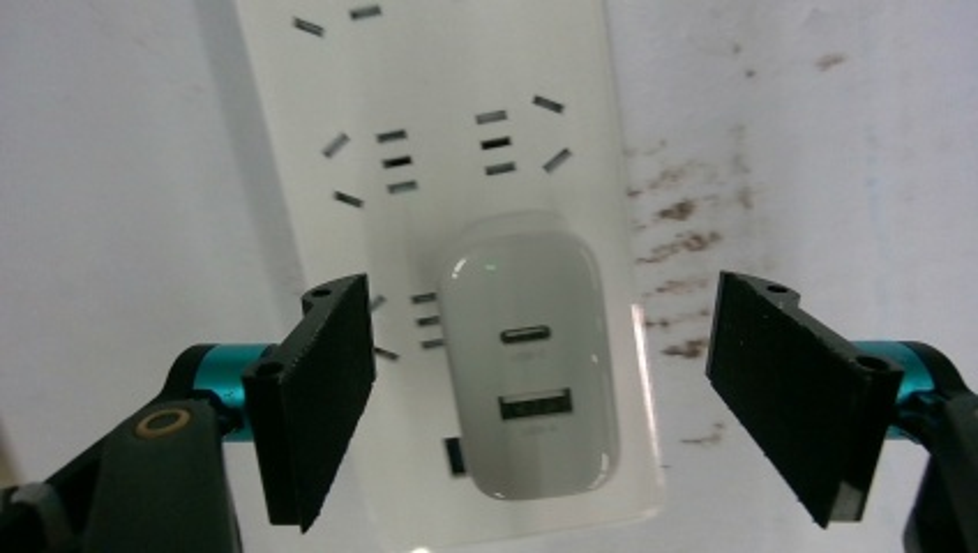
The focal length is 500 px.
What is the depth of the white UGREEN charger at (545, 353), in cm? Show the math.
Actual span ≈ 3.5 cm
Edge pixels: (451, 367), (606, 345)
Span in the image = √((606 - 451)² + (367 - 345)²) = 157 px
Depth = focal length × actual span / span in the image = 500 × 3.5 / 157 = 11.1 cm
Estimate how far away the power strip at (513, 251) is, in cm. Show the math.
Actual span ≈ 8.4 cm
Edge pixels: (306, 278), (629, 236)
Span in the image = √((629 - 306)² + (278 - 236)²) = 326 px
Depth = focal length × actual span / span in the image = 500 × 8.4 / 326 = 12.9 cm
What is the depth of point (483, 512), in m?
0.144
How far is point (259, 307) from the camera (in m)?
0.164
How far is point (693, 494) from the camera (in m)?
0.173
